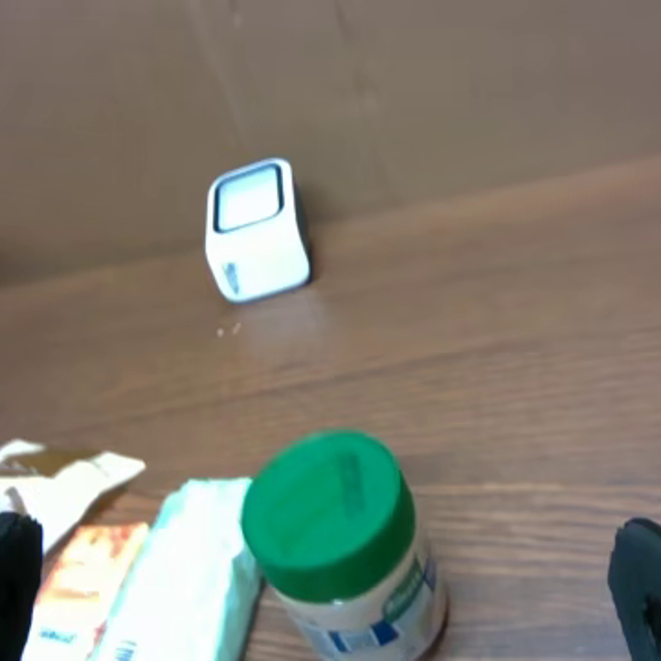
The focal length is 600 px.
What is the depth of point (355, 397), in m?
0.402
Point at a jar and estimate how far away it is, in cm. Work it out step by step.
Pixel: (336, 540)
Edge pixels: (274, 587), (418, 523)
Apparent span = √((418 − 274)² + (587 − 523)²) = 158 px
Real span ≈ 5.9 cm
Depth = focal length × real span / apparent span = 600 × 5.9 / 158 = 22.4 cm
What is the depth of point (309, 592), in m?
0.212
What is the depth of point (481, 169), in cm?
58.9
